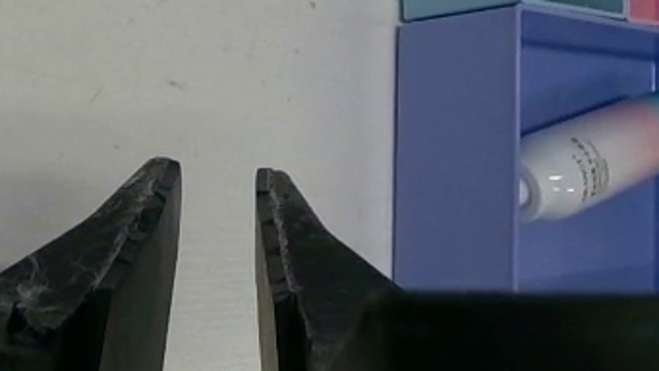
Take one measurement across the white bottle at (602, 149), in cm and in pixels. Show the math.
Actual size ≈ 4.1 cm
Opposite edges: (588, 115), (619, 192)
Size in the image = √((619 - 588)² + (192 - 115)²) = 83 px
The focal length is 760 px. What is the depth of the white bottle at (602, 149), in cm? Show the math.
Depth = focal length × actual size / size in the image = 760 × 4.1 / 83 = 37.5 cm
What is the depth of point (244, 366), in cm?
31.3
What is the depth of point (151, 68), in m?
0.294
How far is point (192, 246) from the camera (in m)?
0.301
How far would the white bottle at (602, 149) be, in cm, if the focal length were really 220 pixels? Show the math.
Depth = focal length × actual size / size in the image = 220 × 4.1 / 83 = 10.9 cm
